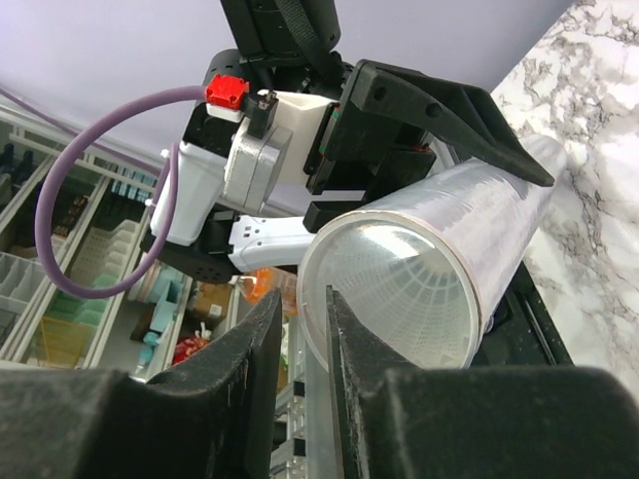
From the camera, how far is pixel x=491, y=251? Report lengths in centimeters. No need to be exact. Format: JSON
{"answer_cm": 15}
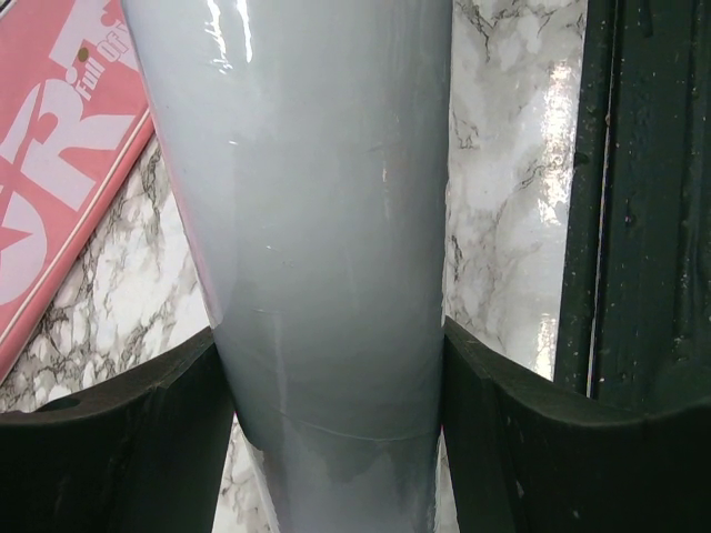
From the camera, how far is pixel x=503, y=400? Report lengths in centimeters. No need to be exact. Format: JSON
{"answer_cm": 8}
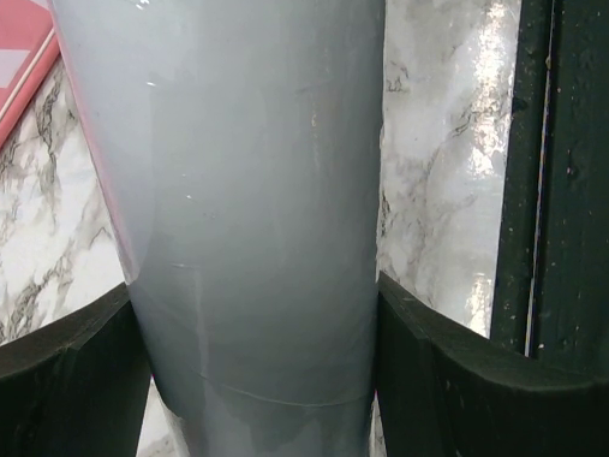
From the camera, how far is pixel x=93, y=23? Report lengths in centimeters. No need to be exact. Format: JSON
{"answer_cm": 7}
